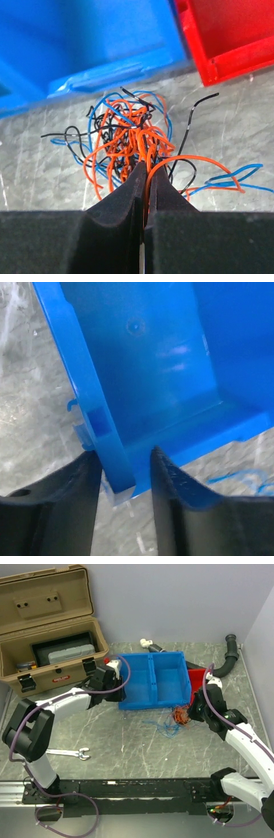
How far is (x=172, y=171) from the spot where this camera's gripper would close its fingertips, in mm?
121

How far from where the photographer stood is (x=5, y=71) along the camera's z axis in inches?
8.67

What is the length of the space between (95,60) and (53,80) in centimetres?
5.8

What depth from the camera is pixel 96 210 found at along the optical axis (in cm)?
7.9

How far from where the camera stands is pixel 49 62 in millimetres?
259

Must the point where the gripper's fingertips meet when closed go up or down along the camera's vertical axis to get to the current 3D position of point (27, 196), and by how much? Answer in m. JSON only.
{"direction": "down", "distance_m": 0.062}

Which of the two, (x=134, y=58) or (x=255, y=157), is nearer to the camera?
(x=134, y=58)

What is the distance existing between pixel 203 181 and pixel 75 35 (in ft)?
0.730

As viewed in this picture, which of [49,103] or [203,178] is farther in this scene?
[49,103]

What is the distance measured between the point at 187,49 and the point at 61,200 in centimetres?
24.2

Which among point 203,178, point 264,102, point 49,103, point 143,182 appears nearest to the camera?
point 143,182

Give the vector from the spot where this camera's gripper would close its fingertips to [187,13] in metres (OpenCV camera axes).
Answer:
(0.029, -0.107, 0.026)

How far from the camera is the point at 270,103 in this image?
0.233 m

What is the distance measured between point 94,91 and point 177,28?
110 millimetres

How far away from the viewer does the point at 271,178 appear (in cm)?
23.9

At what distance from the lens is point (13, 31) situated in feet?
0.738

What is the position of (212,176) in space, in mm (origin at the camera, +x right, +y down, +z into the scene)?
(81, 43, 260)

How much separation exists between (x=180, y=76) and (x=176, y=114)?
0.135ft

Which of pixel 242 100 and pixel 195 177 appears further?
pixel 195 177

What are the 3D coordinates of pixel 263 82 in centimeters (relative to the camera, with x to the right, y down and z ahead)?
(12.5, -5.4, 23.4)

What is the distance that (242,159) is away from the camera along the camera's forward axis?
24.7cm

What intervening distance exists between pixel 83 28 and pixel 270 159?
0.828ft

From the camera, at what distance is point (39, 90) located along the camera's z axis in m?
0.244

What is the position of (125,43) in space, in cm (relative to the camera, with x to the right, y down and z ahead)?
(-1.3, -10.4, 27.7)

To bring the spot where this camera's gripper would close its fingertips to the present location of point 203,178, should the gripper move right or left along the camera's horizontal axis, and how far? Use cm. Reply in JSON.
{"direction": "right", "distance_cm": 6.4}

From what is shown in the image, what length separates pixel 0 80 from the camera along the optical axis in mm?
231

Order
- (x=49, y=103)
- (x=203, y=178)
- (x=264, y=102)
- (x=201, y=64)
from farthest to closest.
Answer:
(x=49, y=103) > (x=203, y=178) > (x=264, y=102) > (x=201, y=64)
